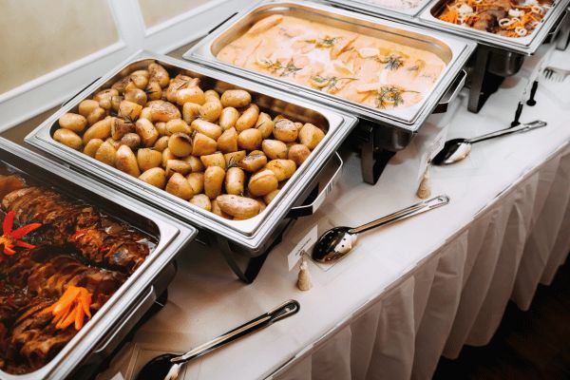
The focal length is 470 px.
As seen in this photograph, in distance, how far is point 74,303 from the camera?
0.96 metres

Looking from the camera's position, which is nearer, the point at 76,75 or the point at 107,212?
the point at 107,212

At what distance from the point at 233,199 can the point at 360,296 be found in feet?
1.38

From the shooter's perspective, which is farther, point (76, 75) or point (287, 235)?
point (76, 75)

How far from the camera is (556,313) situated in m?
2.00

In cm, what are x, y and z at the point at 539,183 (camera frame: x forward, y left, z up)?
(158, -86, 2)

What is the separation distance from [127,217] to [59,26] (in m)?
0.88

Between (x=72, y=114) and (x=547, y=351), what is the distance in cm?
195

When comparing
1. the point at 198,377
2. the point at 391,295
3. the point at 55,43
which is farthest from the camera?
the point at 55,43

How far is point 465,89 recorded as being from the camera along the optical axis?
183 cm

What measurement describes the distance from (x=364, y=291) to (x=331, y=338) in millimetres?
152

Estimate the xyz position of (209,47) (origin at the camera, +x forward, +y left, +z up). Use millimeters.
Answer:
(1591, 256, 482)

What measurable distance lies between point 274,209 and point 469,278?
87 cm

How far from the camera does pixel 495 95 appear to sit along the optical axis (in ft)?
5.93

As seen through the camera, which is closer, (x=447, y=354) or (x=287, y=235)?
(x=287, y=235)

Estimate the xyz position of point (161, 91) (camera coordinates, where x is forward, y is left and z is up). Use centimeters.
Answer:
(142, 38, 30)

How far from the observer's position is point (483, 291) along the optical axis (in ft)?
5.26

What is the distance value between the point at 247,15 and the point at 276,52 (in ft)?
0.71

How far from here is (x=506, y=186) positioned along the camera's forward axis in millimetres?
1438

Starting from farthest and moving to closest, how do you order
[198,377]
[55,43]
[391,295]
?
1. [55,43]
2. [391,295]
3. [198,377]

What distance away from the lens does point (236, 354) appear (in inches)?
43.6

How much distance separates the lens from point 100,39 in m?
1.74

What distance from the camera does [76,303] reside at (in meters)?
0.96
